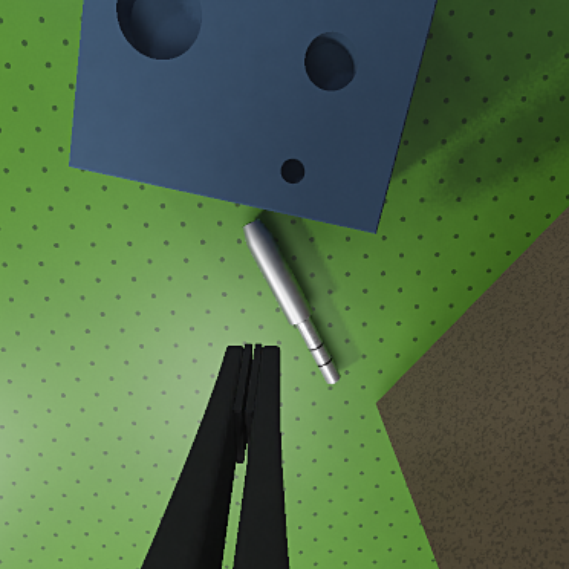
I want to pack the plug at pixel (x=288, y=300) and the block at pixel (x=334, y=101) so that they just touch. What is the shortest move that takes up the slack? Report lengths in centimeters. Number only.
0.8
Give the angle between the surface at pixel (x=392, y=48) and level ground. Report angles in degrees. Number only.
0
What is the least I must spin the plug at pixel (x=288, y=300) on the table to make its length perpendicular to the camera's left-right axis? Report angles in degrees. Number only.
29
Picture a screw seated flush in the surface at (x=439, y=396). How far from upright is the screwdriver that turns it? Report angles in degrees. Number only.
90
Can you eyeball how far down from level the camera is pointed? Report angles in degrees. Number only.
76
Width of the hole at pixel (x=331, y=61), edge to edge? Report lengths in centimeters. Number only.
1.2
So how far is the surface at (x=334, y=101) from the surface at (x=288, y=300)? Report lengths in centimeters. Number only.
7.9
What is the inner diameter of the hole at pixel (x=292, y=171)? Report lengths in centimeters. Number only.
0.6
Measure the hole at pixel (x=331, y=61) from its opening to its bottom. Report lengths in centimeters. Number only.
0.9
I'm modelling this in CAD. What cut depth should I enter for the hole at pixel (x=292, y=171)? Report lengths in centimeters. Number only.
0.6
